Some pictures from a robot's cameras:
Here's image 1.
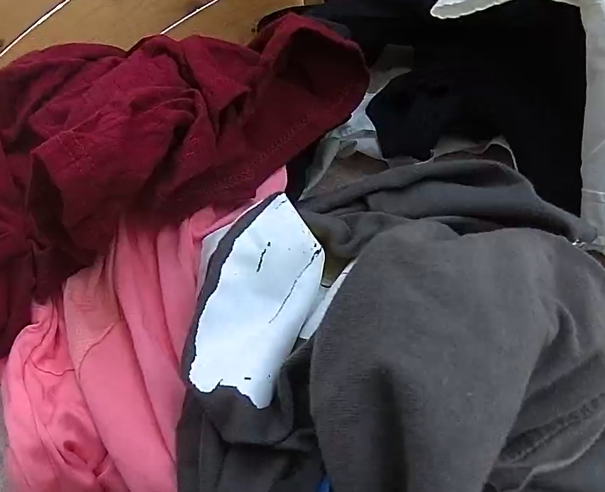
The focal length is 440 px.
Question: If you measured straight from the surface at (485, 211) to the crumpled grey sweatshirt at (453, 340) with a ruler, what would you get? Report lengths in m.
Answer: approx. 0.079 m

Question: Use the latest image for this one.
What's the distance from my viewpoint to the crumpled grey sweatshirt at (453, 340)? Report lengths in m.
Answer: approx. 0.083 m

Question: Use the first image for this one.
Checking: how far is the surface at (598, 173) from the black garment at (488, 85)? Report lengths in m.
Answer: approx. 0.100 m

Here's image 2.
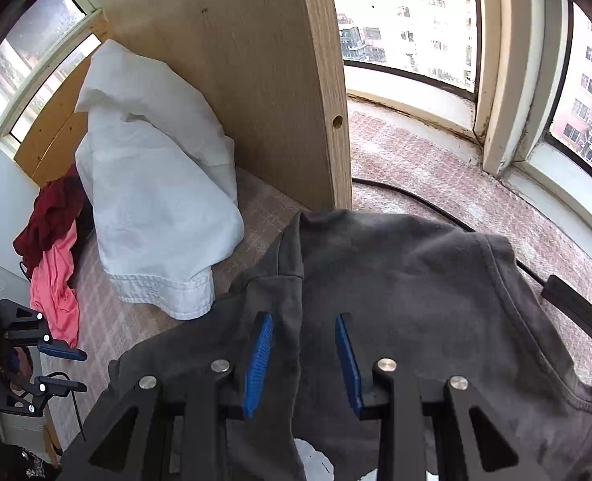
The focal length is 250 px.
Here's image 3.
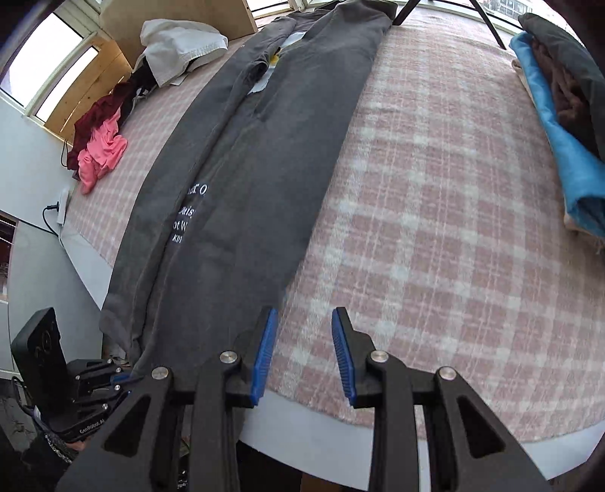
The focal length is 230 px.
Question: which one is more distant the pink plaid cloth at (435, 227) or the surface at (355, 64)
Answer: the surface at (355, 64)

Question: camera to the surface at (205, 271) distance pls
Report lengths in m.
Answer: approx. 0.186 m

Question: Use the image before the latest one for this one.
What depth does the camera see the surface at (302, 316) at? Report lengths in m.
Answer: approx. 0.137 m

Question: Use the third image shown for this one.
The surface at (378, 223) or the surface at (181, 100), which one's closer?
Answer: the surface at (378, 223)

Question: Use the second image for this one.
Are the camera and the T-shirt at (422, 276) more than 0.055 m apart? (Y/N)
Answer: Y

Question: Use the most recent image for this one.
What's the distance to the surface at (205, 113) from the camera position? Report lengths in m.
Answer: approx. 0.249 m

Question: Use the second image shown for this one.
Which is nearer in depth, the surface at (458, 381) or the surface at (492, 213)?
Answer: the surface at (458, 381)

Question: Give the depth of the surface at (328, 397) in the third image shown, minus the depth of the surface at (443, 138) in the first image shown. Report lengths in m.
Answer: -0.109 m

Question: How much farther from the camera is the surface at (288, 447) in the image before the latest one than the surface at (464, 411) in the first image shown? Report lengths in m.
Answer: 0.029 m

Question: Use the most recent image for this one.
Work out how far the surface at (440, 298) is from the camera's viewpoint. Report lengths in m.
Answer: approx. 0.134 m

